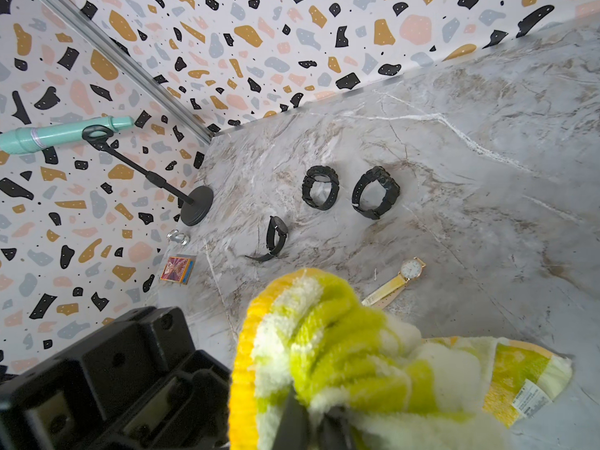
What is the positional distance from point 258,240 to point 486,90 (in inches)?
19.36

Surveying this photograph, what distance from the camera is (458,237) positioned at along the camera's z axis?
0.378 m

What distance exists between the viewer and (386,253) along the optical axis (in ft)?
1.405

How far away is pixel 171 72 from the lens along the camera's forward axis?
786 millimetres

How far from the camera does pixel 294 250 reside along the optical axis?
535mm

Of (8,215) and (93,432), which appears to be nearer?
(93,432)

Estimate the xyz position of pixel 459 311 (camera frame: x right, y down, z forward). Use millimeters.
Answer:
(204, 102, 340)

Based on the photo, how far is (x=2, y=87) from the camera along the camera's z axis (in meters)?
0.609

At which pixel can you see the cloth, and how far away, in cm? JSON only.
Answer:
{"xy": [352, 339], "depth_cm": 8.8}

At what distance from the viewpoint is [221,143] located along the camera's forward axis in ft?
2.911

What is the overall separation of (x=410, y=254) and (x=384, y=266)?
4.2 cm

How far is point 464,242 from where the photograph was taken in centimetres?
37.1

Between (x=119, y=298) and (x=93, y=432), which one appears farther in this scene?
(x=119, y=298)

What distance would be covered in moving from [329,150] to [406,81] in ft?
0.660

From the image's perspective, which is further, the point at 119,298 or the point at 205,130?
the point at 205,130

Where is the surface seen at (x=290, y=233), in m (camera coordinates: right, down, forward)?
(-0.017, 0.017, 0.558)

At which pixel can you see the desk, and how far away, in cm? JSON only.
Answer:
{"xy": [566, 157], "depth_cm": 34.6}

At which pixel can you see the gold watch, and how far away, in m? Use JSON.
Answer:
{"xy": [411, 269], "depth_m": 0.387}

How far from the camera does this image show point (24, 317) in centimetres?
62.4

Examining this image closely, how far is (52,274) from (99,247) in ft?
0.340
